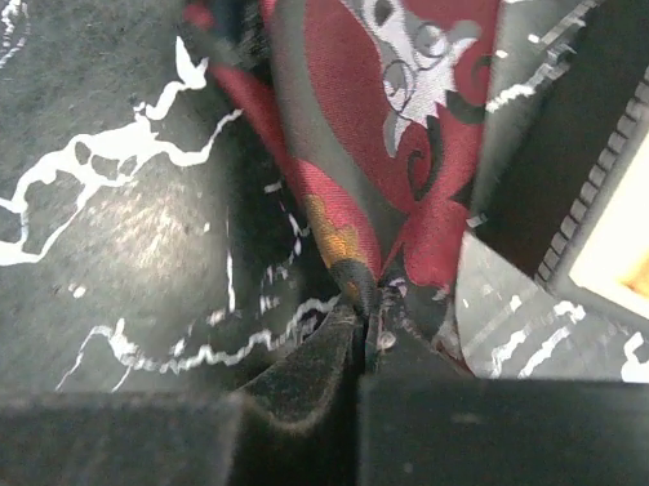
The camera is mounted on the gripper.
Measured point to point, the surface at (x=563, y=44) and the surface at (x=367, y=50) are 6 cm apart.
Looking through the camera, the surface at (x=288, y=334) is about 18 cm away.
The distance between the lens and the surface at (x=481, y=190) is 17 cm.
In camera coordinates, the surface at (x=52, y=344) has a depth of 17 cm.
The distance from the camera to the surface at (x=563, y=44) is 16 cm.
Along the camera's viewing axis, the surface at (x=367, y=50) is 15 cm out.
